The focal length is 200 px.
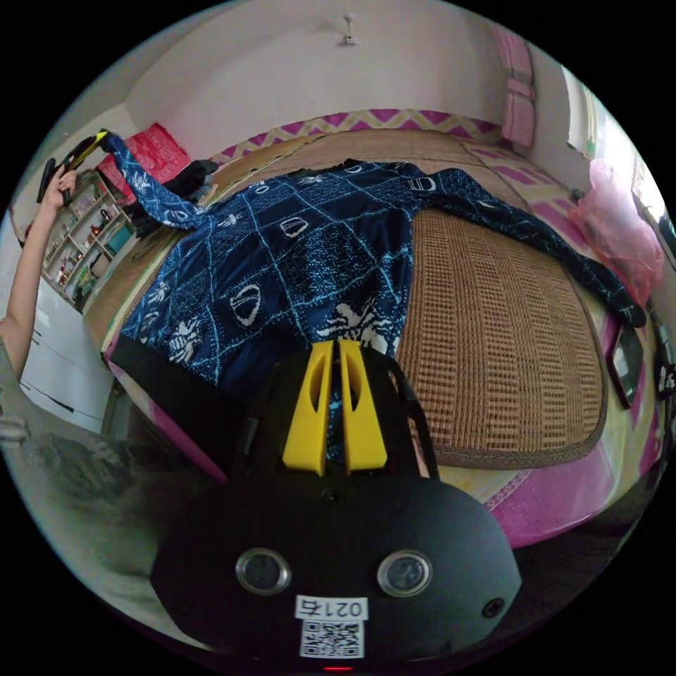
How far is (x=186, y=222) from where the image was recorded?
0.56 metres

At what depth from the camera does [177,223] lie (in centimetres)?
54.9
